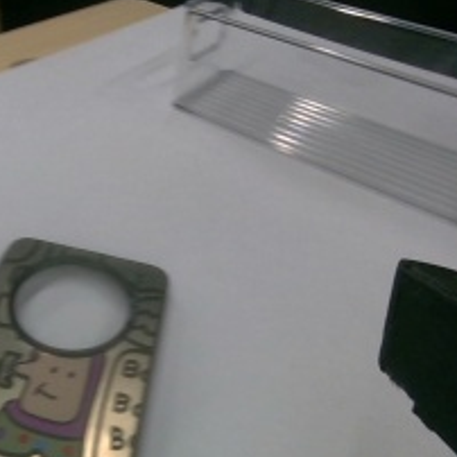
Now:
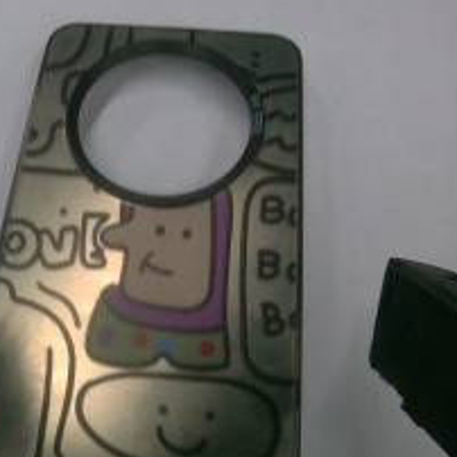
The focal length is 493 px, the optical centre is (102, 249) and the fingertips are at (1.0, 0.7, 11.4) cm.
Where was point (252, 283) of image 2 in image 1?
[108, 413]
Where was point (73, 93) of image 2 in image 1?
[18, 278]
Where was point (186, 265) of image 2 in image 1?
[66, 394]
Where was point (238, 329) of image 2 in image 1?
[92, 441]
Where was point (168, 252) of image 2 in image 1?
[56, 384]
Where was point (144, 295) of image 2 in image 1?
[33, 409]
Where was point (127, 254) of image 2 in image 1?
[28, 381]
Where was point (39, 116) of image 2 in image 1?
out of view
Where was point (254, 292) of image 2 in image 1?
[108, 419]
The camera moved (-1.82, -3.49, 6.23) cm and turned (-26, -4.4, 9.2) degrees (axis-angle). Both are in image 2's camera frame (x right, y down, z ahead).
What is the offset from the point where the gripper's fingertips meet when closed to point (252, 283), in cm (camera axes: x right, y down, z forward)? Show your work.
In image 1: (108, 413)
Lens distortion: small
With the camera's turn undone = (108, 413) rotated by (26, 4.4, -9.2) degrees = (153, 178)
Disparity in y = 178 - 283 = -105 px
Pixels from centre = 178 - 249 = -71 px
Depth = (focal length · move down - pixels from centre · move ahead) / disparity = (493 · (-3.49) - (-71) · 6.23) / (-105) = (-1720.57 - (-442.33)) / (-105) = -1278.24 / (-105) = 12.2 cm
Right of the camera = (x - centre x) · depth / focal length = (252 - 102) · 12.2 / 493 = 3.7 cm
Down from the camera = (y - centre y) · depth / focal length = (283 - 249) · 12.2 / 493 = 0.8 cm
Offset = (right, down, depth) - fingertips = (3.7, 0.8, 12.2) - (1.0, 0.7, 11.4) = (2.7, 0.1, 0.8) cm
Would the fingertips close on that exact spot? maybe
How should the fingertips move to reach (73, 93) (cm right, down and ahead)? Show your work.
In image 1: (18, 278)
Lens distortion: small
With the camera's turn undone = (18, 278) rotated by (26, 4.4, -9.2) degrees = (39, 57)
Disparity in y = 57 - 93 = -36 px
Pixels from centre = 57 - 249 = -192 px
Depth = (focal length · move down - pixels from centre · move ahead) / disparity = (493 · (-3.49) - (-192) · 6.23) / (-36) = (-1720.57 - (-1196.16)) / (-36) = -524.41 / (-36) = 14.6 cm
Right of the camera = (x - centre x) · depth / focal length = (73 - 102) · 14.6 / 493 = -0.9 cm
Down from the camera = (y - centre y) · depth / focal length = (93 - 249) · 14.6 / 493 = -4.6 cm
Offset = (right, down, depth) - fingertips = (-0.9, -4.6, 14.6) - (1.0, 0.7, 11.4) = (-1.9, -5.3, 3.2) cm
Would the fingertips close on that exact spot? no
